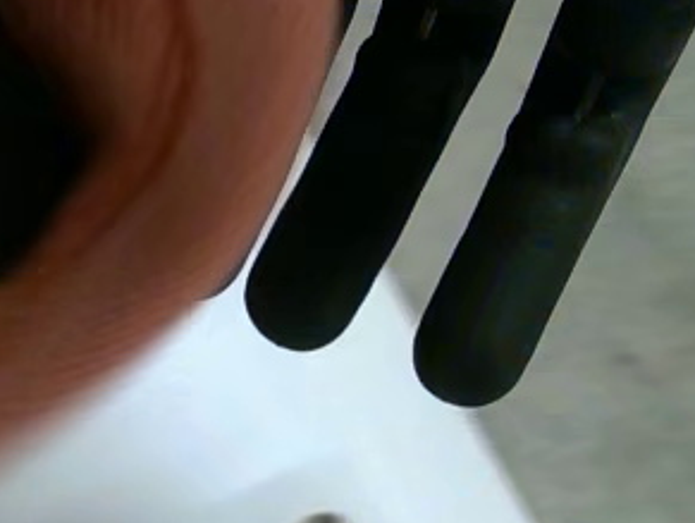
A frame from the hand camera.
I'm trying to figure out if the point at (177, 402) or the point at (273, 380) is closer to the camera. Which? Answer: The point at (177, 402).
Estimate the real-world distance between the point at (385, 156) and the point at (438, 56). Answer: 1.7 cm.
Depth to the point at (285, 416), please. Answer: 47.3 cm.
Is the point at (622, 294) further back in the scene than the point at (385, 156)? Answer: Yes.
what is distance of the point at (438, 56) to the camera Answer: 14.9 cm.
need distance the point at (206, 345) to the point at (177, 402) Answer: 4.7 cm.
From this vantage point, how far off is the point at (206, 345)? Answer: 45.0 cm.
